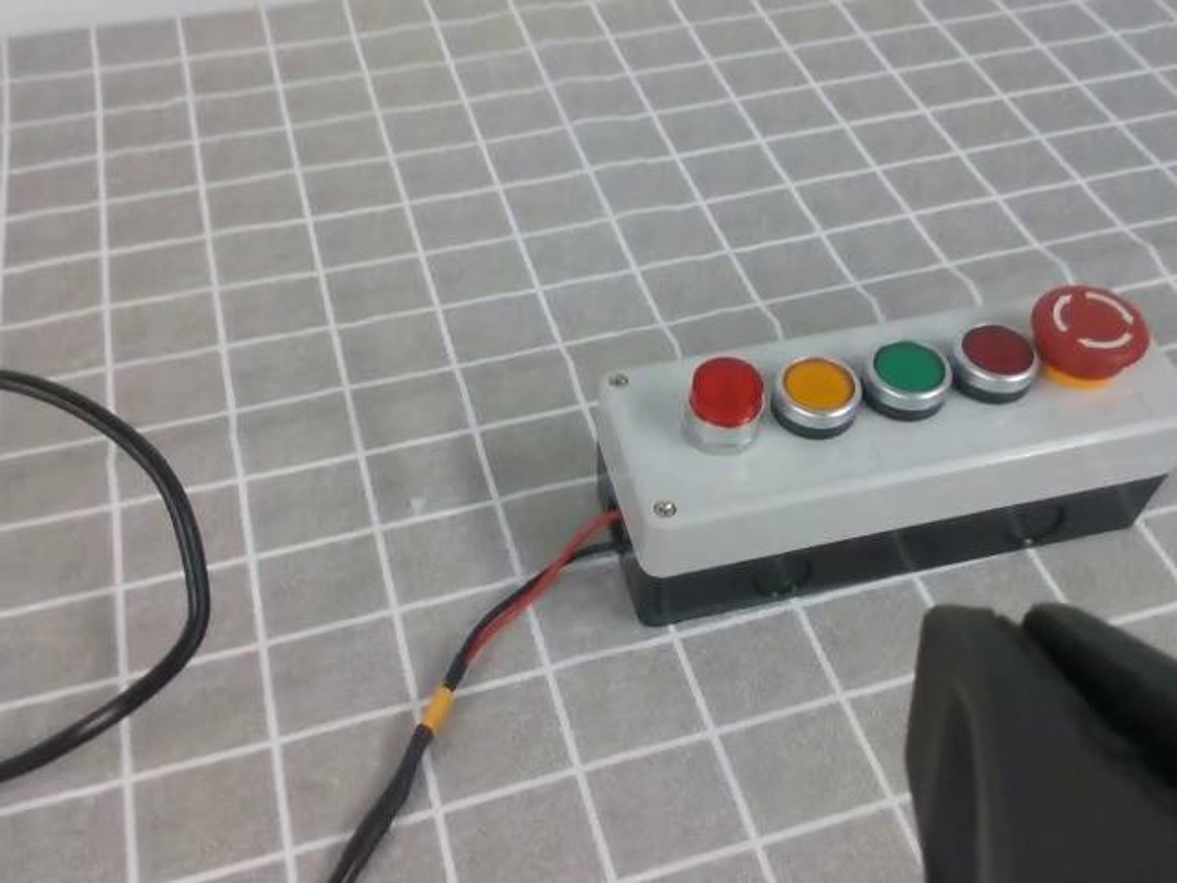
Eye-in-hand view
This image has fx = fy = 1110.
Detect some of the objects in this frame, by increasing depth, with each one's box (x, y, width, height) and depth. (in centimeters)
1. black cable: [0, 370, 211, 414], 35.0 cm
2. black cable: [329, 543, 289, 340], 35.7 cm

